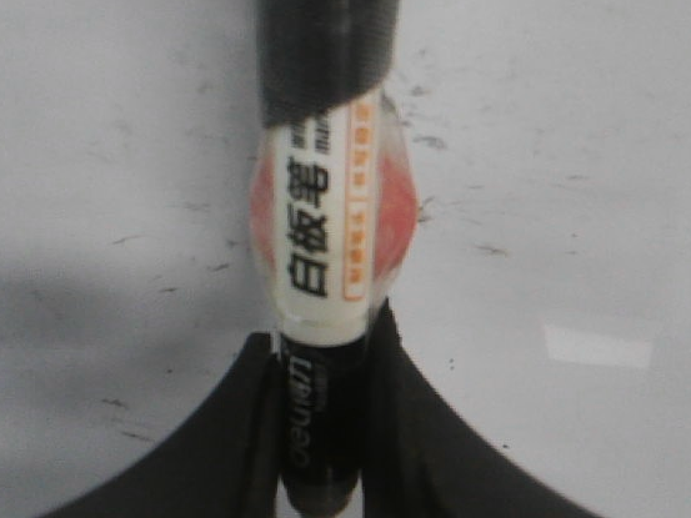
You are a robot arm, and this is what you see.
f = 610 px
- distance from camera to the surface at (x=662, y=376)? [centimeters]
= 17.1
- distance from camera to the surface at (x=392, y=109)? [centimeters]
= 14.0
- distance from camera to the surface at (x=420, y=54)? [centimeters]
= 13.5
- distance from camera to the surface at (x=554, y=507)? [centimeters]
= 7.0
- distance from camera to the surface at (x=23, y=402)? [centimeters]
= 18.5
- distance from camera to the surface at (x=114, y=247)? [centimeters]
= 15.8
